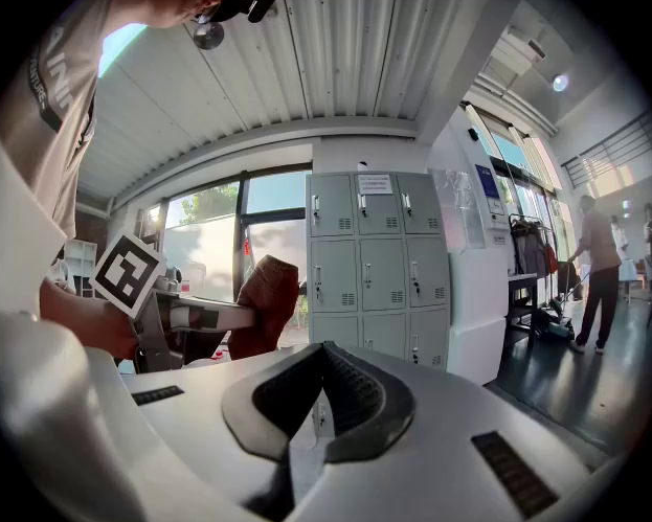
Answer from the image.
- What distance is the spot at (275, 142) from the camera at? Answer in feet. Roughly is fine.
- The camera is 5 feet from the spot at (275, 142).
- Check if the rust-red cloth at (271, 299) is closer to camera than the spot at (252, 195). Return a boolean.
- True
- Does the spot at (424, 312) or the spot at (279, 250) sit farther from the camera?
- The spot at (279, 250) lies farther out.
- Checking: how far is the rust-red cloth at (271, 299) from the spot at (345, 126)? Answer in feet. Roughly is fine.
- Estimated: 6 feet.
